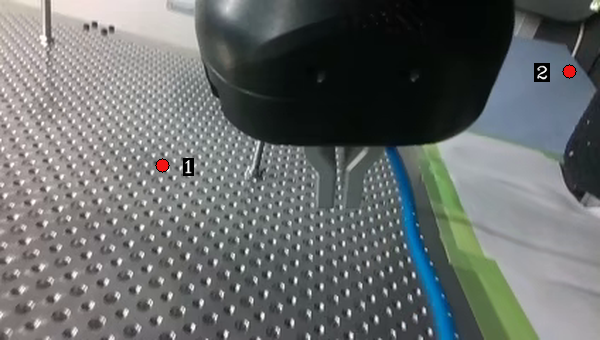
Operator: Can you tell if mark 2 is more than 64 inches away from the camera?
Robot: Nope.
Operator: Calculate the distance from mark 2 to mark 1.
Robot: 43.1 inches.
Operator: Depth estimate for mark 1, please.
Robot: 16.0 inches.
